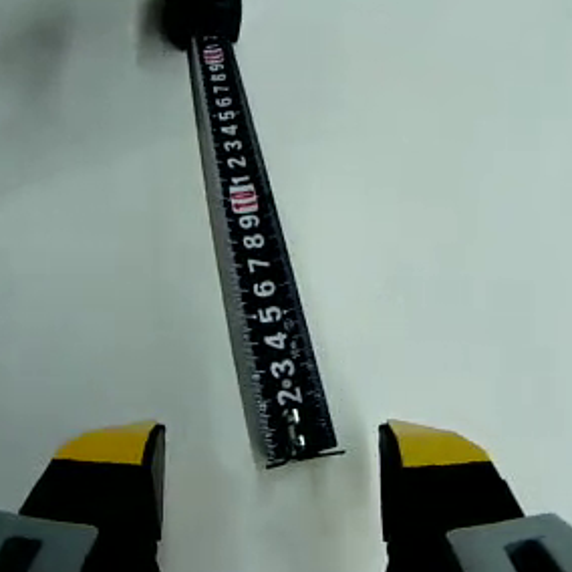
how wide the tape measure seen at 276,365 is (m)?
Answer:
0.026
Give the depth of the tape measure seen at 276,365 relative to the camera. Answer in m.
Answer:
0.139
